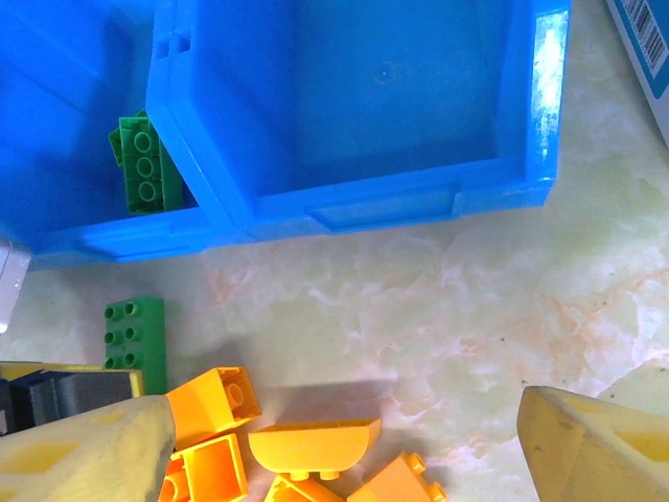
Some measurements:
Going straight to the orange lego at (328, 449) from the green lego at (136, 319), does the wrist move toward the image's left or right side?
right
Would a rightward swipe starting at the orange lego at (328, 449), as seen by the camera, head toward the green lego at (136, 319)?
no
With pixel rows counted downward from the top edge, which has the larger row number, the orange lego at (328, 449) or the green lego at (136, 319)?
the orange lego
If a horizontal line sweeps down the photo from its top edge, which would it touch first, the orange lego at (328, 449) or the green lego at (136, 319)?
the green lego
